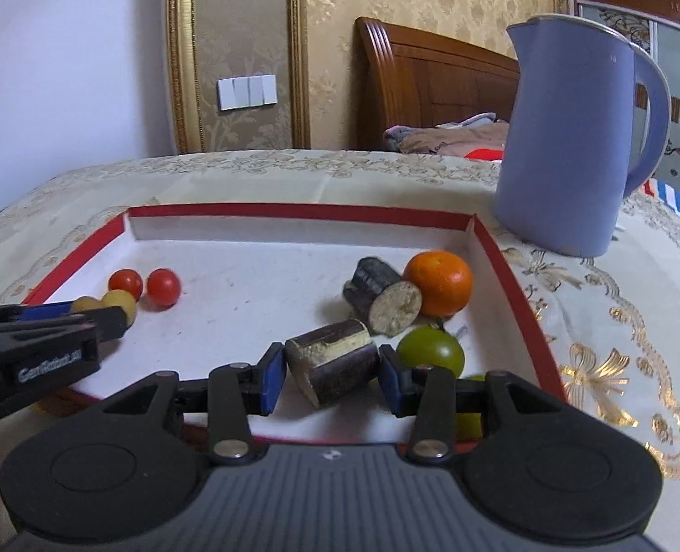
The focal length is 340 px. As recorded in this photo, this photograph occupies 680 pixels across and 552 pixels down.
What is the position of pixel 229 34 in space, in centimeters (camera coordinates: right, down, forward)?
(-29.9, -66.4, 72.4)

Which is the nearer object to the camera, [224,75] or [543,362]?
[543,362]

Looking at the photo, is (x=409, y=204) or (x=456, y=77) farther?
(x=456, y=77)

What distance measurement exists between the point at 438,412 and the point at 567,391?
0.472 ft

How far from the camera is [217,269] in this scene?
25.4 cm

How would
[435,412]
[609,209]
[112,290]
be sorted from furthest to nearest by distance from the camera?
[609,209] → [112,290] → [435,412]

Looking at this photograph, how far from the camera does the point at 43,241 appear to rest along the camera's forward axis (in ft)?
1.008

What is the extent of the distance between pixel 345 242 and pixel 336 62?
39.55 inches

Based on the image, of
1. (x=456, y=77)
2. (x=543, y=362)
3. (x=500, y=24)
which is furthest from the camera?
(x=500, y=24)

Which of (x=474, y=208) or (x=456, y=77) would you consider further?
(x=456, y=77)

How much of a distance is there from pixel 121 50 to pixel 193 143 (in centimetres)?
37.2

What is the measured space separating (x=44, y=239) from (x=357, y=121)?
43.01 inches

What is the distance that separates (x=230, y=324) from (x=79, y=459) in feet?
0.541

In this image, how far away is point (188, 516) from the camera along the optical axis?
38 mm

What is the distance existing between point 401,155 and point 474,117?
1.051 meters

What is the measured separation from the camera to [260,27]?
759mm

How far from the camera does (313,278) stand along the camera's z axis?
245mm

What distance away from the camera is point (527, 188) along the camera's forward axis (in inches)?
11.53

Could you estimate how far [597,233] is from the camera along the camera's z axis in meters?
0.269

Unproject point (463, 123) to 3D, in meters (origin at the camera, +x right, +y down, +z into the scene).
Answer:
(0.526, -0.639, 1.264)

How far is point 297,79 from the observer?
90.7 cm

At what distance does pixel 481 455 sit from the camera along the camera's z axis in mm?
52

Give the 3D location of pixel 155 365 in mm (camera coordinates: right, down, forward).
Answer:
(-108, 54, 174)
